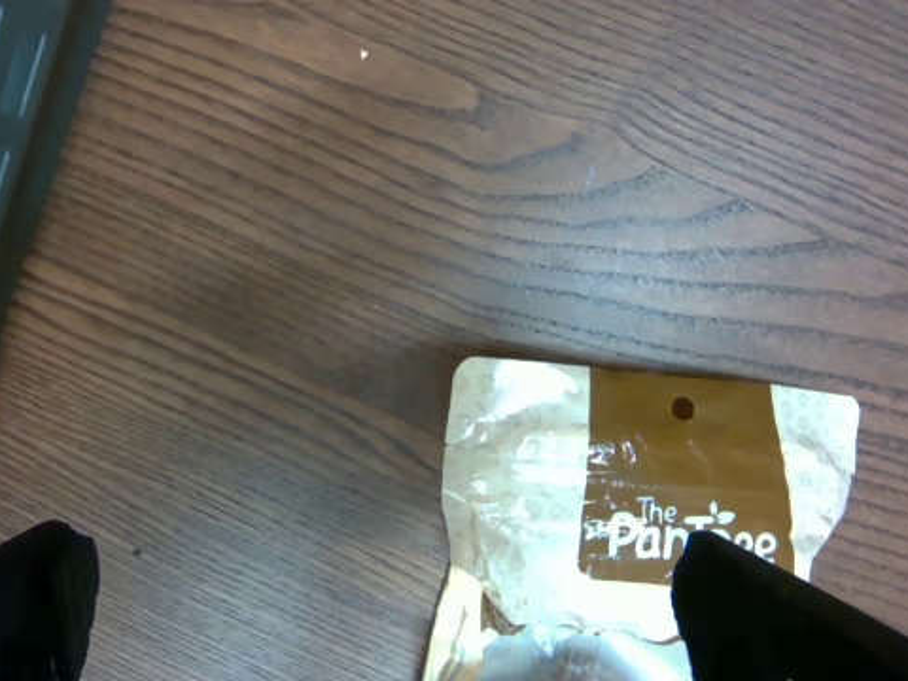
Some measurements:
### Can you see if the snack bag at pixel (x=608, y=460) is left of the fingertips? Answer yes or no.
No

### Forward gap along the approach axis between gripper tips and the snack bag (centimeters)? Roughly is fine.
8cm

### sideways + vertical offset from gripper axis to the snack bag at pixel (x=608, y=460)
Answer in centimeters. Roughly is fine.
Right 7cm, then down 4cm

